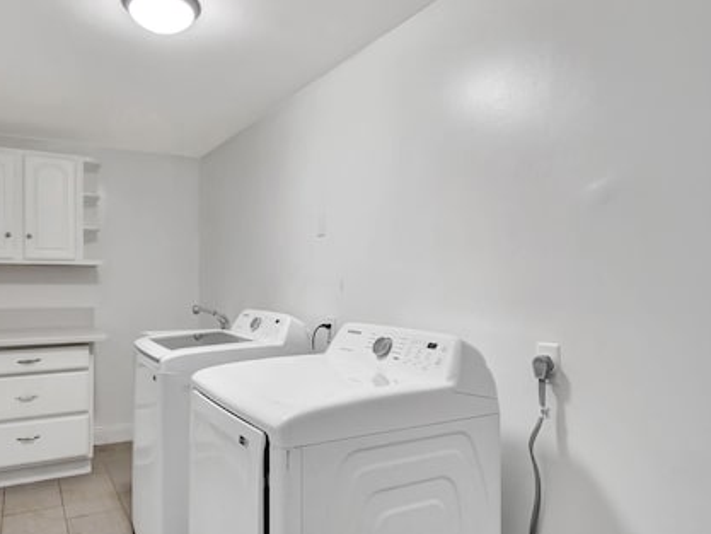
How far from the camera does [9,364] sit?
2.79 meters

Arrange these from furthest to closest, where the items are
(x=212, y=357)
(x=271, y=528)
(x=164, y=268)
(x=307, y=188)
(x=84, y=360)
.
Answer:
(x=164, y=268), (x=84, y=360), (x=307, y=188), (x=212, y=357), (x=271, y=528)

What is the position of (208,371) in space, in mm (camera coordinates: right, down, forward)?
(-461, 324, 1564)

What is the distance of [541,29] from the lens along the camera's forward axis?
5.00 feet

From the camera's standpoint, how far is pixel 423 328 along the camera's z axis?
6.18 ft

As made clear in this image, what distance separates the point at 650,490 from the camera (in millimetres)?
1301

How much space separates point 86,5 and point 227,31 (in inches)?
20.5

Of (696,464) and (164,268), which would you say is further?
(164,268)

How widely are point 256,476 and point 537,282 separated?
0.92 metres

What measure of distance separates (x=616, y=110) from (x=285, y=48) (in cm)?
134

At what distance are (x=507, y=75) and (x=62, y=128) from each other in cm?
283

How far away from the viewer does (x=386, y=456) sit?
1286mm

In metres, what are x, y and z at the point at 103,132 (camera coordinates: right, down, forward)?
(-1.69, -0.90, 3.25)

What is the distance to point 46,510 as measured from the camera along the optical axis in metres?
2.54

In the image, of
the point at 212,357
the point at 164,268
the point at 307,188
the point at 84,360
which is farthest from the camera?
the point at 164,268

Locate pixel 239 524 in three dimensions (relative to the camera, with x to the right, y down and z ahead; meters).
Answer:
(-0.29, 0.64, 1.25)

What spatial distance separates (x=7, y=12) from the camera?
1.73 meters

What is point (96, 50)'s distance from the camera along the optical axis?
2.07m

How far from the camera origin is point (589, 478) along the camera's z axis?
141 centimetres

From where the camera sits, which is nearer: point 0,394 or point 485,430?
point 485,430

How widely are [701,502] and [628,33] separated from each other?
1.06 m

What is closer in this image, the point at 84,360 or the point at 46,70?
the point at 46,70

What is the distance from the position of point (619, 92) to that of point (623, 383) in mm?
692
